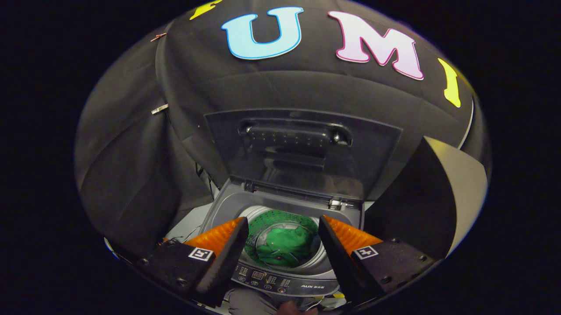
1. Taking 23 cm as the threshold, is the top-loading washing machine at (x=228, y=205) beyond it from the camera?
yes
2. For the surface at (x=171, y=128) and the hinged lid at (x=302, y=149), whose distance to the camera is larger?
surface at (x=171, y=128)
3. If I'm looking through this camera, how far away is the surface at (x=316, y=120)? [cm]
20.1
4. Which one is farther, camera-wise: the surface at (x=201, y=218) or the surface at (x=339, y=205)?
surface at (x=201, y=218)
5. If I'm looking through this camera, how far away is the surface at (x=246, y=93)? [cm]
50.6
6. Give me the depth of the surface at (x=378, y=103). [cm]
39.4
